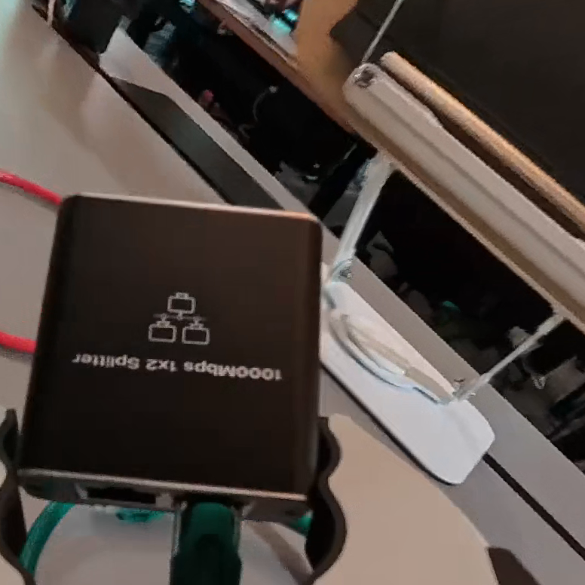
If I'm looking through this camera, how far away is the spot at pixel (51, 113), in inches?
Roughly 18.7 in.
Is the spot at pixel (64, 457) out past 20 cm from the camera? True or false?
false
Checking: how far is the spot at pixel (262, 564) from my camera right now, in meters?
Close to 0.231 m.
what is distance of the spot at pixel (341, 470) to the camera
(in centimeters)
I'd estimate 10.7 cm.
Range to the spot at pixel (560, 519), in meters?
Estimated at 0.482 m.
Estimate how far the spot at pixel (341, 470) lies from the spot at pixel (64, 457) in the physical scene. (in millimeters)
About 49 mm, straight-line.
